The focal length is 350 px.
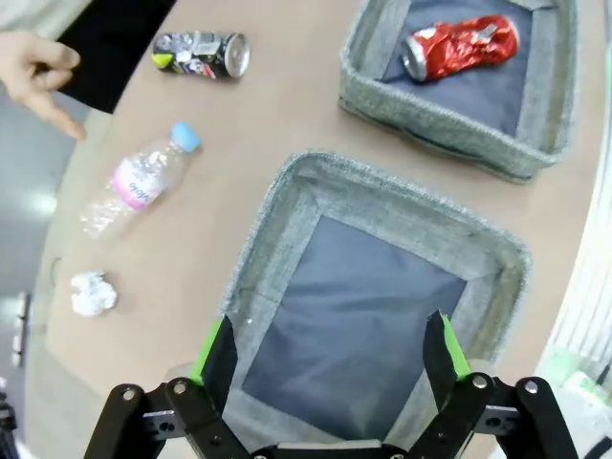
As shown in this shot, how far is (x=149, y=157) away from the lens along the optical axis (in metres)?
0.333

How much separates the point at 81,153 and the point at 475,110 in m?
1.816

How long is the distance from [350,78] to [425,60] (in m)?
0.089

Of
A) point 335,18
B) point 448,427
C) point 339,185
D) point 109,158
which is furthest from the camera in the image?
point 109,158

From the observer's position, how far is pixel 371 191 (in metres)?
0.299

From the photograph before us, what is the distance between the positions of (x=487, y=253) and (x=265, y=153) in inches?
9.75

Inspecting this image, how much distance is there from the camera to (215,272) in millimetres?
358

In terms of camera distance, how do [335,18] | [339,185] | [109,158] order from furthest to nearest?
[109,158]
[335,18]
[339,185]

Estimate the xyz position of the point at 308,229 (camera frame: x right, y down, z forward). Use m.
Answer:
(-0.002, -0.006, 0.339)

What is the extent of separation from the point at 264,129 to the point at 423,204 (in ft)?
0.633

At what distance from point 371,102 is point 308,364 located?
10.12 inches

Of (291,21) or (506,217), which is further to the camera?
(291,21)

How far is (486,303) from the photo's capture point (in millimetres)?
304

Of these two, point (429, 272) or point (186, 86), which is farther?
point (186, 86)

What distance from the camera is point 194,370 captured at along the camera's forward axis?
0.335 ft

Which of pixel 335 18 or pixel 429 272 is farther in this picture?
pixel 335 18

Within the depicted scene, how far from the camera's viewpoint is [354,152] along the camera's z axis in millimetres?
345

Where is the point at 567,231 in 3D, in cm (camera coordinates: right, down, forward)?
(28.1, -0.3, 30.5)

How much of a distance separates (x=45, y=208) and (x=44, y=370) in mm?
928

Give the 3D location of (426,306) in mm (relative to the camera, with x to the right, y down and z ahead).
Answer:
(112, 69, 318)

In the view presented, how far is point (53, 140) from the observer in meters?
1.439

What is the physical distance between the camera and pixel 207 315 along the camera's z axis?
35.7 cm

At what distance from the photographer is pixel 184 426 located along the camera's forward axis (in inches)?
3.10
